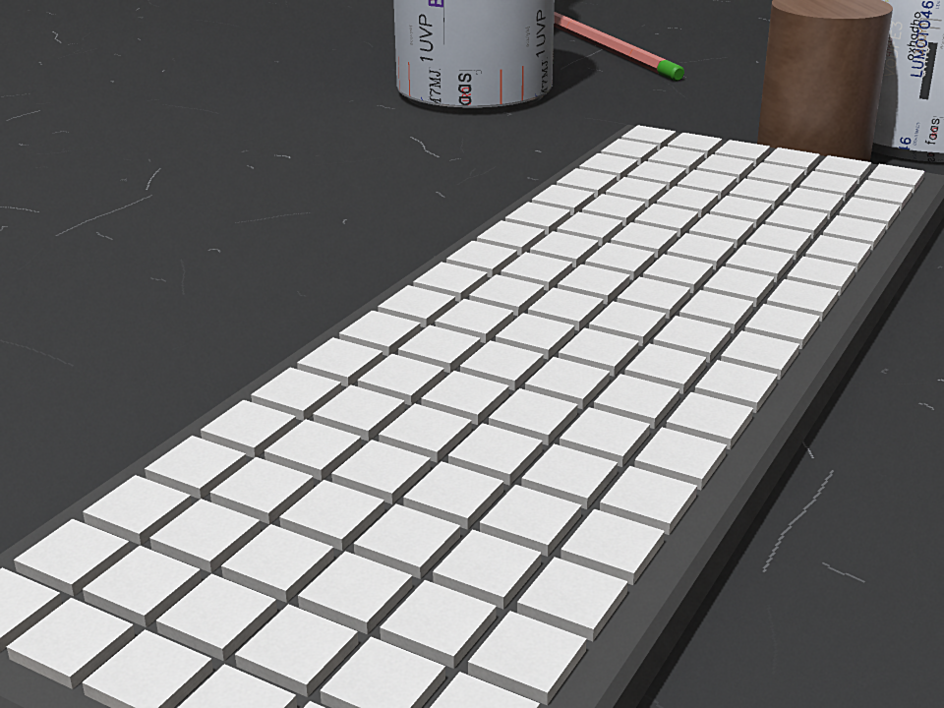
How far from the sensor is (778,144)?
0.487 m

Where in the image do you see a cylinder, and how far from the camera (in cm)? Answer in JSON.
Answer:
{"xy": [824, 76], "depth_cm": 46.6}

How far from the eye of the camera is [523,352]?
328 millimetres

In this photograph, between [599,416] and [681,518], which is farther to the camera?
[599,416]

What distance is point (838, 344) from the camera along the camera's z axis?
33.8cm

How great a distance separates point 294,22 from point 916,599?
0.557m

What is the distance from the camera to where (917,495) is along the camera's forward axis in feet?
0.981

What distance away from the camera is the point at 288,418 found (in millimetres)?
300

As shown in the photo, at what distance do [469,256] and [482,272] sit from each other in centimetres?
1.3

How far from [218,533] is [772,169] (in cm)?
27.0

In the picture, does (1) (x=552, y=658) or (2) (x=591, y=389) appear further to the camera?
(2) (x=591, y=389)

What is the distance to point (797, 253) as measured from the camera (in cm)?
38.8

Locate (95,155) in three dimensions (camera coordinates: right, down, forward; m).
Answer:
(-0.157, -0.083, 0.520)

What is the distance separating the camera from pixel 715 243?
1.284 feet

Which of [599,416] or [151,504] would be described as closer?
[151,504]

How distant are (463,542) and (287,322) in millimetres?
147

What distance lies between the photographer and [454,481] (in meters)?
0.276

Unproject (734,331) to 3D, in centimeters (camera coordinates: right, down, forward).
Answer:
(7.2, -0.6, 34.3)
